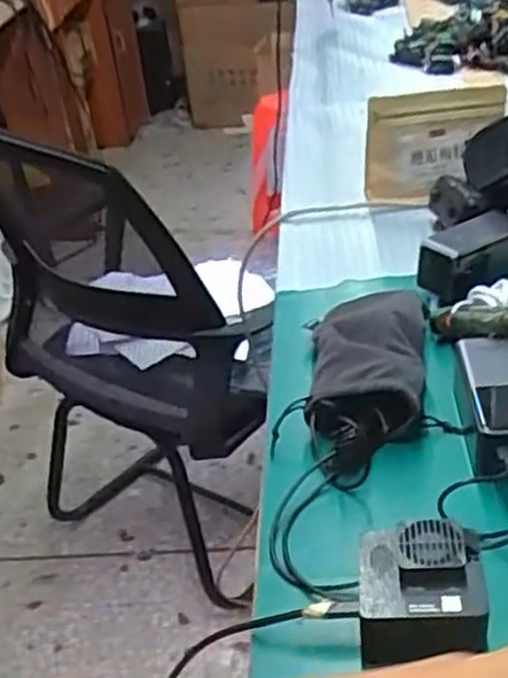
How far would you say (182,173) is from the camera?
2.867 meters

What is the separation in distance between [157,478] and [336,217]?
85.6cm

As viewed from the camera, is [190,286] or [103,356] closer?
[190,286]

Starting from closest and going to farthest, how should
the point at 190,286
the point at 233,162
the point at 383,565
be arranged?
the point at 383,565, the point at 190,286, the point at 233,162

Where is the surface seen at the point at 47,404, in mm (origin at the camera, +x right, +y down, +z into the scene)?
(-465, 159, 1881)

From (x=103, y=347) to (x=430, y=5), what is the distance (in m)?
1.225

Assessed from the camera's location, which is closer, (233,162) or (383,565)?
(383,565)

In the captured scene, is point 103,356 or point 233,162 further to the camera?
point 233,162

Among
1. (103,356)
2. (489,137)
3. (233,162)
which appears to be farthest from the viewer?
(233,162)

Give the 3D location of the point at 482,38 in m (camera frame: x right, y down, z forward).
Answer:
(0.434, -0.558, 1.512)

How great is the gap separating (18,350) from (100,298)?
22.1cm

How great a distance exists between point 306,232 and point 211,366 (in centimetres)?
32.3

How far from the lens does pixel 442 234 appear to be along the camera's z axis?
2.618ft

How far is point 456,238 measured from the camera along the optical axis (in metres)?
0.793

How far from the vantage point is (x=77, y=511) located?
62.61 inches

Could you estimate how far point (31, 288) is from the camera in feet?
4.300

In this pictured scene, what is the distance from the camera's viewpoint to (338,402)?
618 mm

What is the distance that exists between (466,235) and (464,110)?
23.3 centimetres

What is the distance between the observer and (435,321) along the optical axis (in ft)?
2.399

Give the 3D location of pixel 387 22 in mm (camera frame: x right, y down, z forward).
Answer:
(306, -697, 1836)

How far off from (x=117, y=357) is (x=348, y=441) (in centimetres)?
72.7

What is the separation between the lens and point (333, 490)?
1.942ft

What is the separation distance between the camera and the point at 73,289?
121.0 cm
